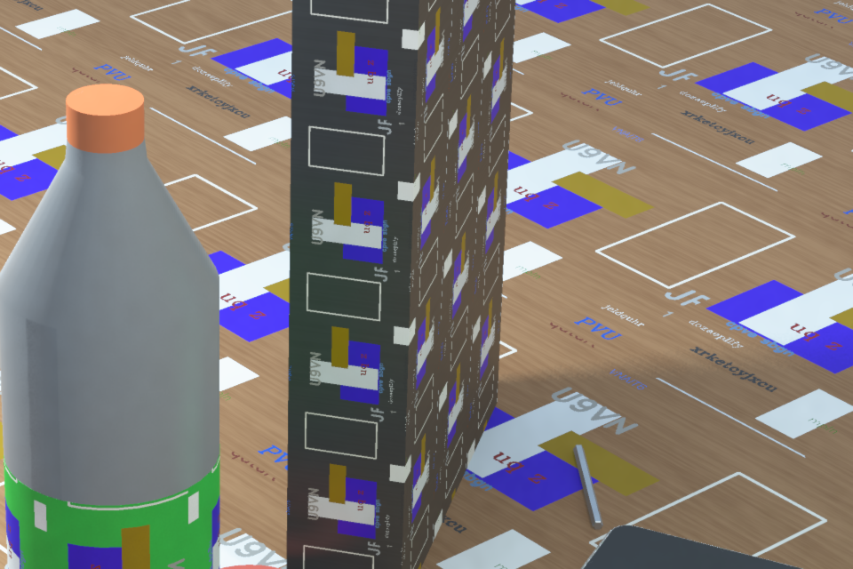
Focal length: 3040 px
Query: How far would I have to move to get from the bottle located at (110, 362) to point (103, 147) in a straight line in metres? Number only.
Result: 0.08
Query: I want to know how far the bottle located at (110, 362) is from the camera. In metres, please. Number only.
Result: 1.18
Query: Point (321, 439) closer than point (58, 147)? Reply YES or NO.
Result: YES
